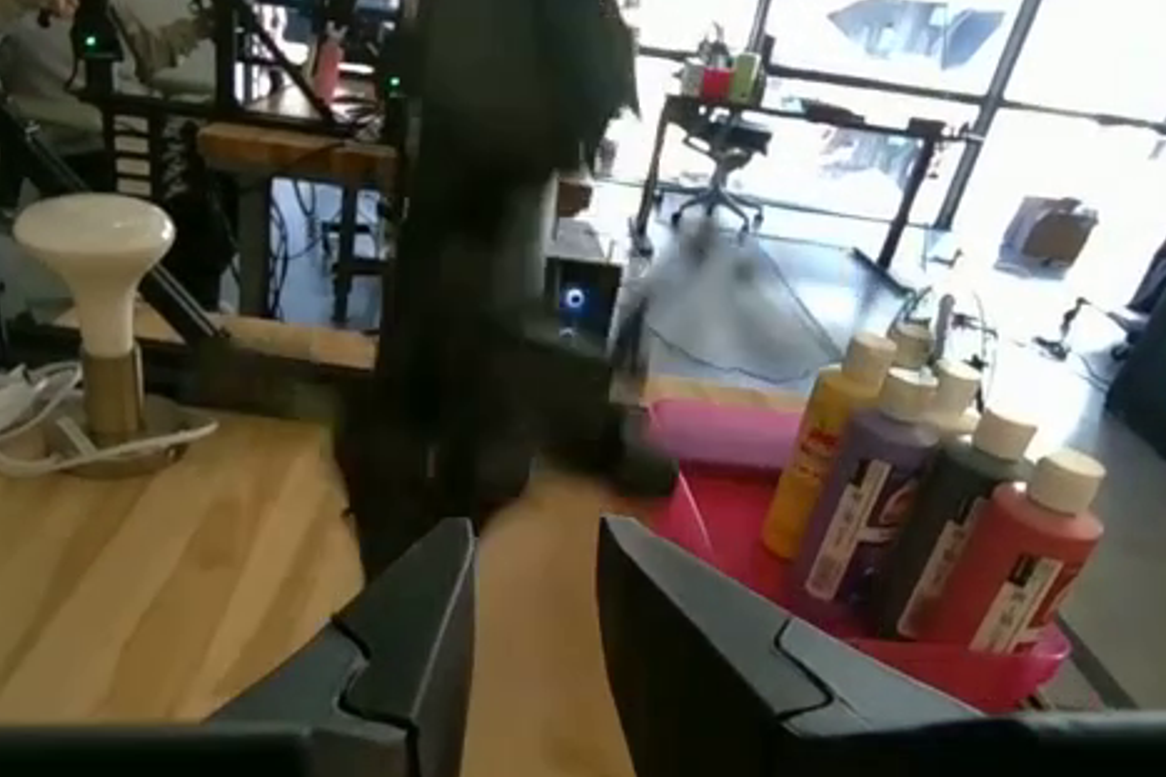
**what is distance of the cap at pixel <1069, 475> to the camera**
0.39 meters.

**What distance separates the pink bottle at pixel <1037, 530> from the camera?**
0.39 meters.

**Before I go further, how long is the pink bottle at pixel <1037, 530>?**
0.11 meters.

